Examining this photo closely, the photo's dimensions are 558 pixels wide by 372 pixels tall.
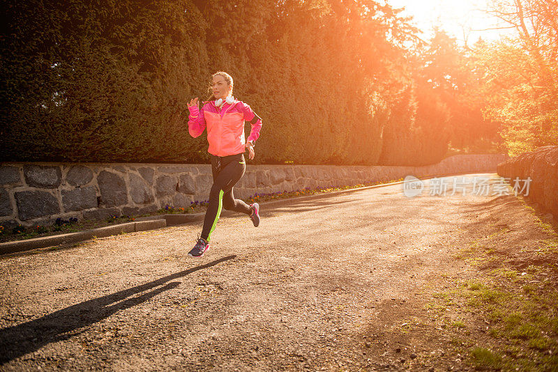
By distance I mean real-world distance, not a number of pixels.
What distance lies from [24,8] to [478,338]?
23.5ft

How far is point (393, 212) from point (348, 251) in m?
3.52

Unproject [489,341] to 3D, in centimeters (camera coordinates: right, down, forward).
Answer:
(138, 102, 224)

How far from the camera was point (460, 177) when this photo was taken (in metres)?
22.9

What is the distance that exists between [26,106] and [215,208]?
3759 mm

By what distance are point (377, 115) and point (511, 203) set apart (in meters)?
12.4

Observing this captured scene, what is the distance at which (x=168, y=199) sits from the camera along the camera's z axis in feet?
26.1

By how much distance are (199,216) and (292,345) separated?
5.43m

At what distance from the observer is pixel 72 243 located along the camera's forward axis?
17.1 feet

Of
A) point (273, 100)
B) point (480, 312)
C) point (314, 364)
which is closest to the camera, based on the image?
point (314, 364)

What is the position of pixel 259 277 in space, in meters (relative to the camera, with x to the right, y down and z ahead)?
(-0.21, 0.95, 3.55)

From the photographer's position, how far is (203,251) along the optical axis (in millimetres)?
4082

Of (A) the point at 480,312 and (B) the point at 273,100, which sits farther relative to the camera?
(B) the point at 273,100

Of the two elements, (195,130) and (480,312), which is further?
(195,130)

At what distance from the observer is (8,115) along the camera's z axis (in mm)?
5316

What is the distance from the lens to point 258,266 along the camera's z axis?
3.91 meters

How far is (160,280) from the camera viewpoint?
3.49m

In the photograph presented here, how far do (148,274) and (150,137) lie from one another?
172 inches

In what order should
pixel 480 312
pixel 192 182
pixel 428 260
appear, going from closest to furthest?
1. pixel 480 312
2. pixel 428 260
3. pixel 192 182

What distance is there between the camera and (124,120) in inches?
267

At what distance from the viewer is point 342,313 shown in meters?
2.72

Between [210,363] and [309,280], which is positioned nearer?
[210,363]

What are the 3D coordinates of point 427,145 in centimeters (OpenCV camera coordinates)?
(1246, -337, 2877)
